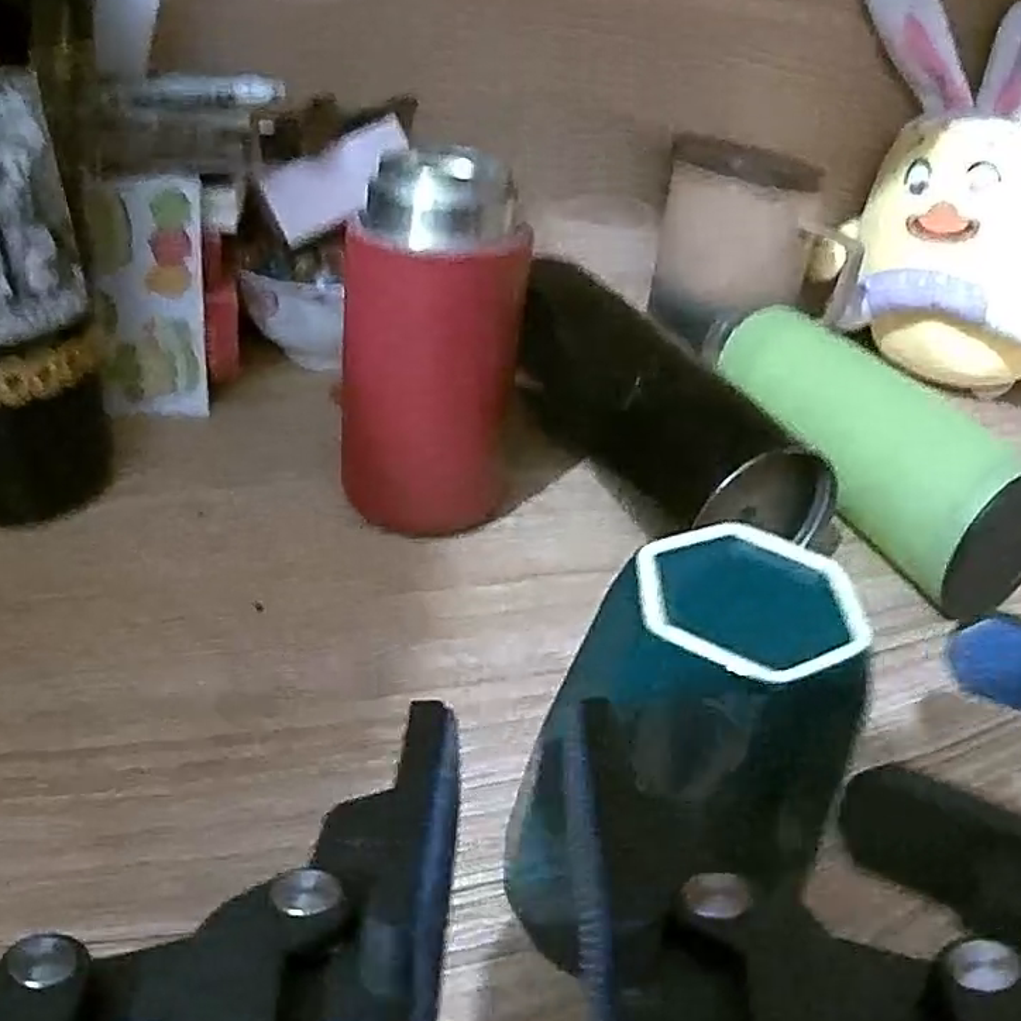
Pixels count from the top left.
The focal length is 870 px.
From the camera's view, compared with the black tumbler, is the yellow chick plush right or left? right
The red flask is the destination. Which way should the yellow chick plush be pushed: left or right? left
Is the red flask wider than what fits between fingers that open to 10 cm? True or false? false
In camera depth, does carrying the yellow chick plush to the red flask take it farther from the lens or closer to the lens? closer
